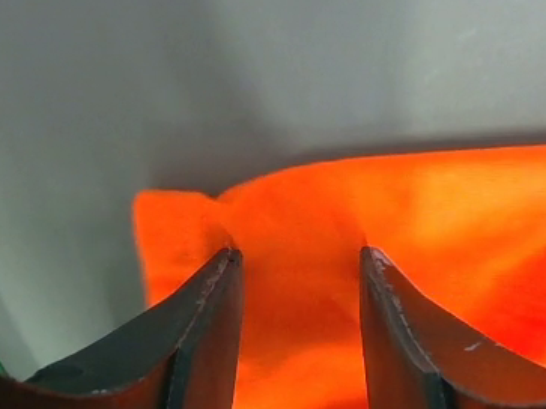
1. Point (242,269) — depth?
146 mm.
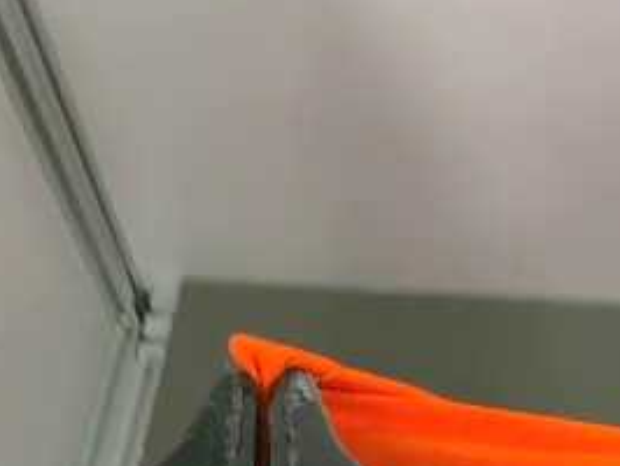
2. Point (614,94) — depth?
595 mm.
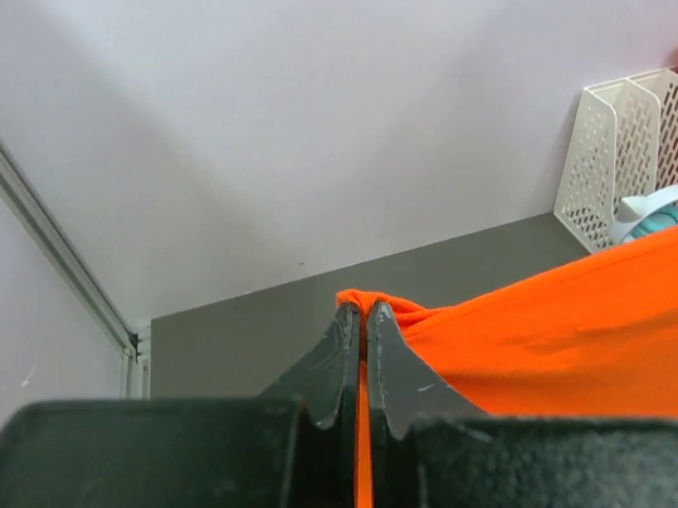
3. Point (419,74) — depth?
711 mm.
